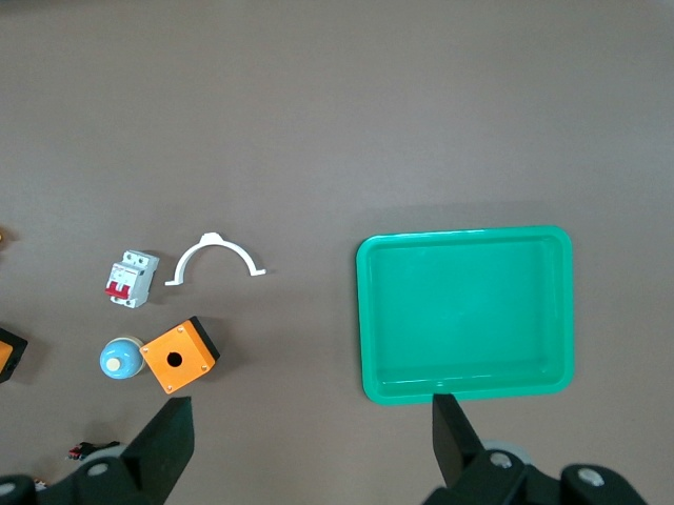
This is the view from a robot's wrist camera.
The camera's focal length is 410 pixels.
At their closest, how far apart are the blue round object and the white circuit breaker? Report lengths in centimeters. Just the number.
5.7
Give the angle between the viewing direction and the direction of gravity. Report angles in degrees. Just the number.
4
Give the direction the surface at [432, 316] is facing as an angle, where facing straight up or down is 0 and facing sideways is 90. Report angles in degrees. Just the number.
0
